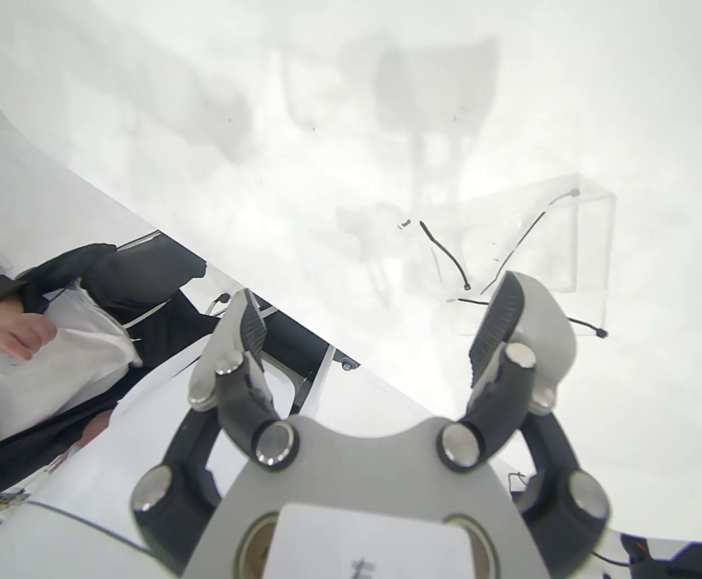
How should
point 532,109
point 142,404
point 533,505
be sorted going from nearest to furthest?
point 533,505 → point 532,109 → point 142,404

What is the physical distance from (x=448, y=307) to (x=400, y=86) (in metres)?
0.178

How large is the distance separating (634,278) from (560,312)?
0.474 ft

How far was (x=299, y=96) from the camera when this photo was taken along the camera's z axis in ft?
0.569

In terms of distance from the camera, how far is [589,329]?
0.198 meters

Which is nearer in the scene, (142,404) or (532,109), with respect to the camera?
(532,109)

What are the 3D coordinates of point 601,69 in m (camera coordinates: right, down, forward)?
(0.116, -0.101, 0.122)

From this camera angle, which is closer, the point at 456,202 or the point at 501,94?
the point at 501,94

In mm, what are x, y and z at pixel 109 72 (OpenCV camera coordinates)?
(-228, -173, 211)

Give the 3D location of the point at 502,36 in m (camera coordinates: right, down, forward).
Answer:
(0.068, -0.122, 0.127)

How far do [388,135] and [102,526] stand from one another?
1.302 feet

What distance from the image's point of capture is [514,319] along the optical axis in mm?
80

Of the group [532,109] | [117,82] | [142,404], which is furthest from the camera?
[142,404]

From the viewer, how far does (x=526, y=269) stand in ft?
0.616

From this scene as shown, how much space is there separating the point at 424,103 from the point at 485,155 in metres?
0.051

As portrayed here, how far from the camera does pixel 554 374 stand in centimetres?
7.6

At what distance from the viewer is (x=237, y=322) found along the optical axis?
0.098 m

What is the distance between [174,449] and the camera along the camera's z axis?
0.068 meters

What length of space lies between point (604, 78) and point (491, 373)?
0.160 metres

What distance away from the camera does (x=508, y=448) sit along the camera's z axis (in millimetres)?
320

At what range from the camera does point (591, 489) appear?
58 mm

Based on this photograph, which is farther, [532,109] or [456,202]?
[456,202]

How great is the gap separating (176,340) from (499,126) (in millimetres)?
1004
